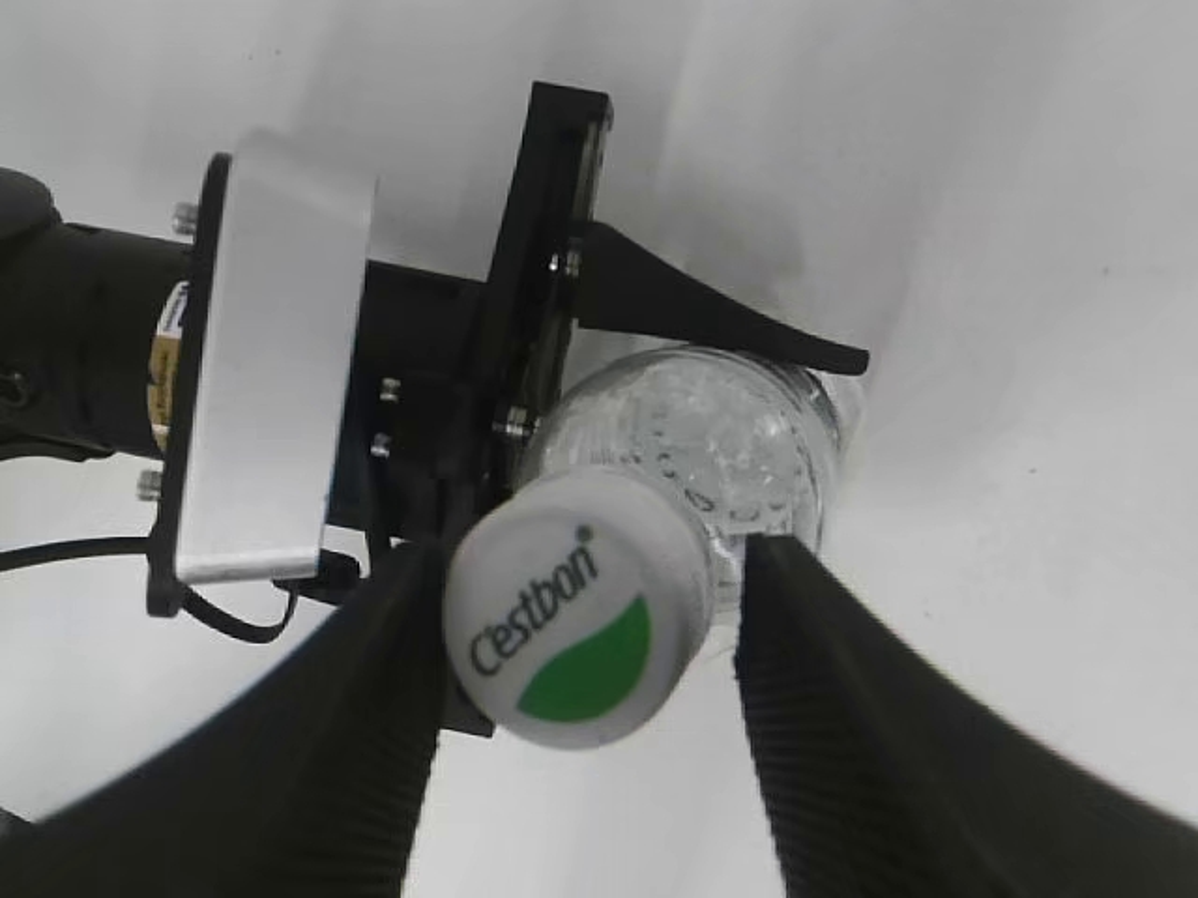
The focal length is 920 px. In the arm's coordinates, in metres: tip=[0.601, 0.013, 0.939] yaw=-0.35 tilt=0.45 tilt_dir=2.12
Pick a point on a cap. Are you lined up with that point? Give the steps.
Cap: pixel (571, 629)
Where the gripper would land: (595, 607)
Offset right in the picture ~ 0.002 m
Offset up in the picture ~ 0.003 m
Picture right, in the arm's axes = (cos(yaw), sin(yaw)) = (cos(-0.35), sin(-0.35)) = (0.939, -0.343)
Picture up, in the arm's axes = (-sin(yaw), cos(yaw)) = (0.343, 0.939)
Move = offset right * picture right + offset up * picture up = 0.002 * (0.939, -0.343) + 0.003 * (0.343, 0.939) = (0.003, 0.002) m
Target = tip + move = (0.601, 0.013) + (0.003, 0.002) = (0.604, 0.015) m
Distance to move = sqrt(0.003**2 + 0.002**2) = 0.004 m
Lined up (within 0.02 m)? 0.004 < 0.02, so yes
